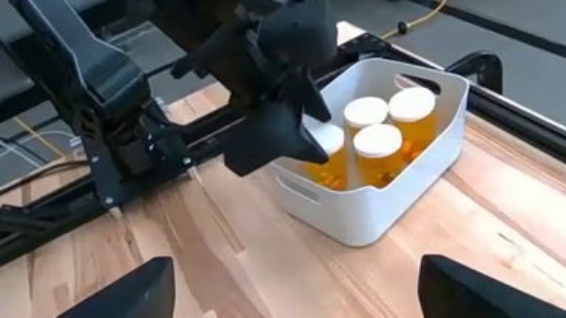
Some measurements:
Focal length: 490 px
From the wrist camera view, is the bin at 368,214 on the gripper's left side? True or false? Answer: False
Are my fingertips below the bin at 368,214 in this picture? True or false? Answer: True
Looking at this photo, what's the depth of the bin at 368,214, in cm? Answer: 43.7 cm
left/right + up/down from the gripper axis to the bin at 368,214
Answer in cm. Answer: 8.9 cm to the right, 11.6 cm down
